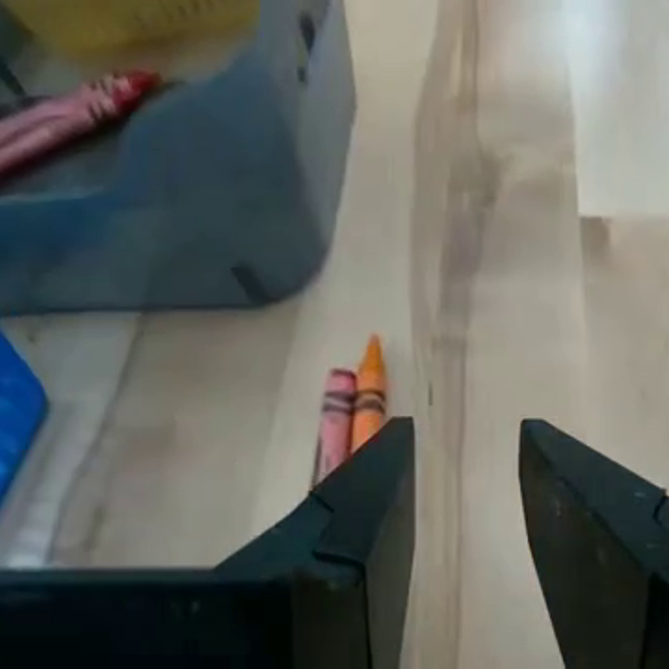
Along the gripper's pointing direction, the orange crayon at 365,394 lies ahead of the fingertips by 5 cm.
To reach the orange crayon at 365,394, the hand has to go left.
